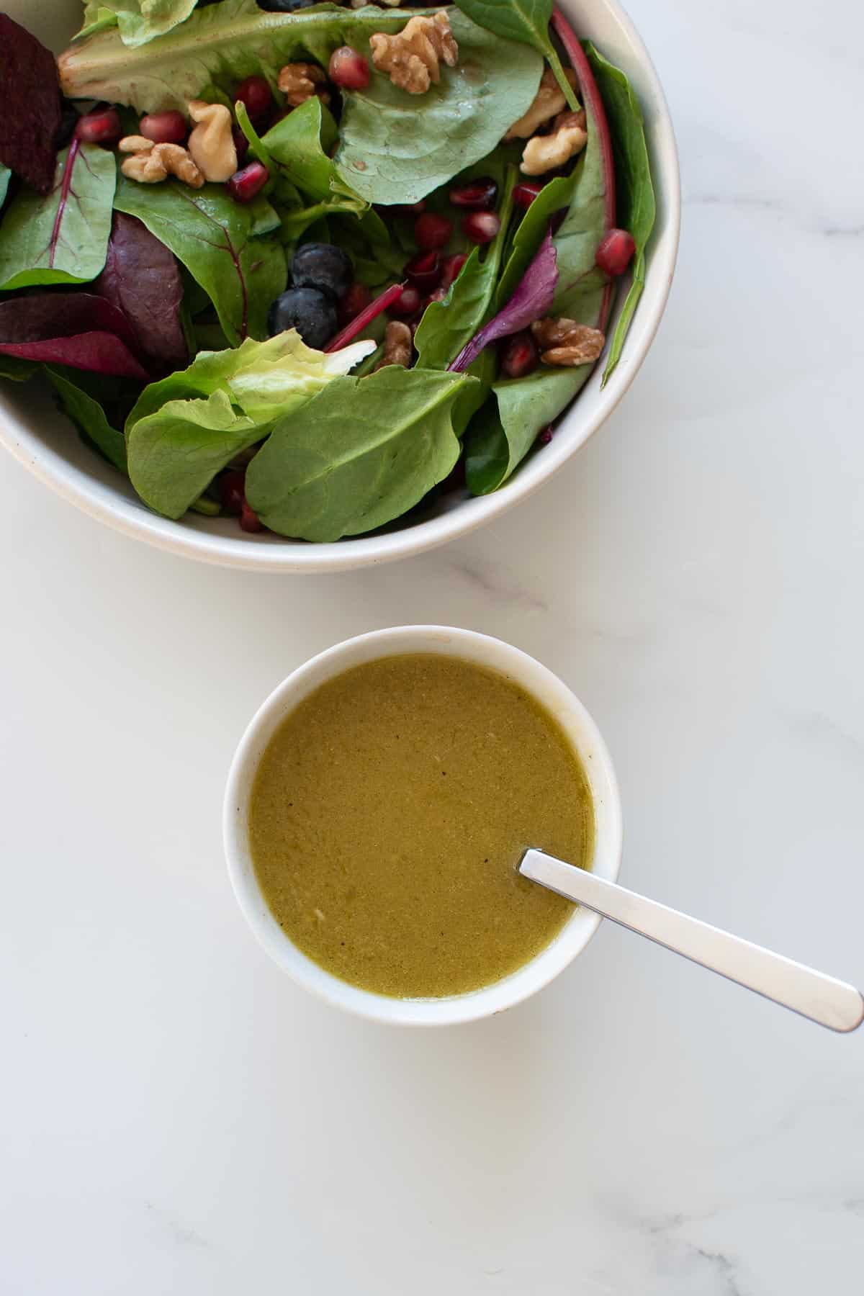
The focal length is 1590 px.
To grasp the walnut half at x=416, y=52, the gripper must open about 2.3 cm.
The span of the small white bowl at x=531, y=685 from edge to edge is 11.2 cm.
